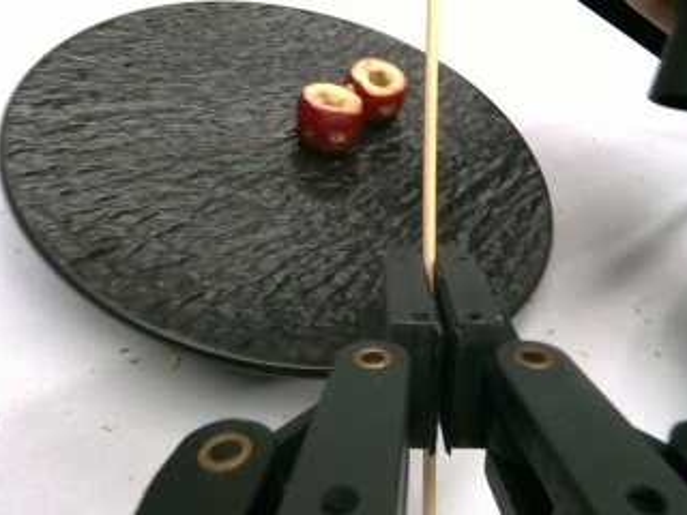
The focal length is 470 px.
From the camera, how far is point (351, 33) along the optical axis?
0.249 meters

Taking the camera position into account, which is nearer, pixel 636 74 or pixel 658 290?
pixel 658 290

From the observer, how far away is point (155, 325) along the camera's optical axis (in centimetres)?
12.4

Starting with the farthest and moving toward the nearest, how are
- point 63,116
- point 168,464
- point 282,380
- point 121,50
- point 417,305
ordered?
point 121,50 → point 63,116 → point 282,380 → point 417,305 → point 168,464

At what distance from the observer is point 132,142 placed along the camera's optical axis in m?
0.174

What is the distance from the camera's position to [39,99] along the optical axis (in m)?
0.167

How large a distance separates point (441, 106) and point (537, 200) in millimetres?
73

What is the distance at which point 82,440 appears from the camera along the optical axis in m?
0.125

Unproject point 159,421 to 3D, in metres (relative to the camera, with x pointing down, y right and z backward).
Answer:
(0.045, -0.050, -0.131)

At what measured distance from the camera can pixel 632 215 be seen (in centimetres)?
24.4

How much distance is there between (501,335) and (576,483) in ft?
0.099

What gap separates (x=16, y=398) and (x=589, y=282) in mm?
213

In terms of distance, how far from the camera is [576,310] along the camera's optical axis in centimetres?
19.1

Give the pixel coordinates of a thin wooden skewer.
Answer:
(430, 129)

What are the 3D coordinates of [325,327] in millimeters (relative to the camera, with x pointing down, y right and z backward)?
(21, -5, -141)

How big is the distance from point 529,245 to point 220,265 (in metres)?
0.115

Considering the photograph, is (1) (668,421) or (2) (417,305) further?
(1) (668,421)

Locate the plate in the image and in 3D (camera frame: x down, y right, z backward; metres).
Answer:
(189, 215), at (-0.014, -0.052, -0.162)

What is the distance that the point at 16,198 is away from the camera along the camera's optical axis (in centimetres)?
13.9
